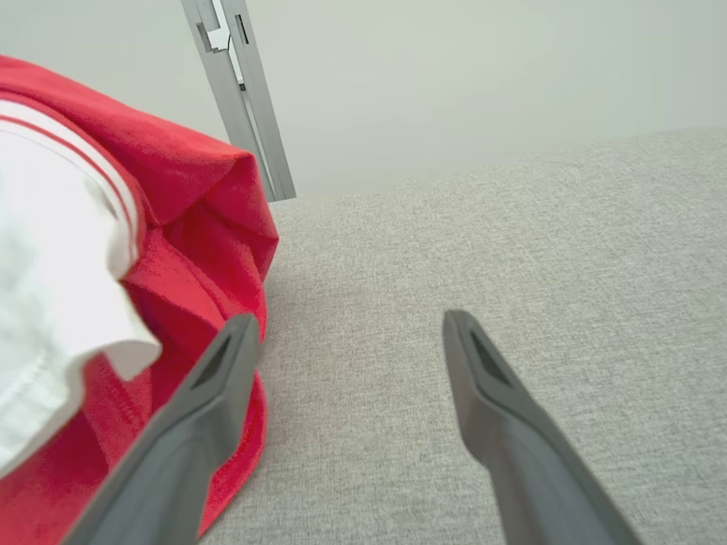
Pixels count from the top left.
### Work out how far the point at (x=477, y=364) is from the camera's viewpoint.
91 mm

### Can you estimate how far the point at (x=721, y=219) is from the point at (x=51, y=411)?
355 mm

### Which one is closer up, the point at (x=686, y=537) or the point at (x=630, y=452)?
the point at (x=686, y=537)

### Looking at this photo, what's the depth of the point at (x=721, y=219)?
288 mm

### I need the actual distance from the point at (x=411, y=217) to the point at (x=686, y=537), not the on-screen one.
246 mm

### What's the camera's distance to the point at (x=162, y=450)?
69 mm

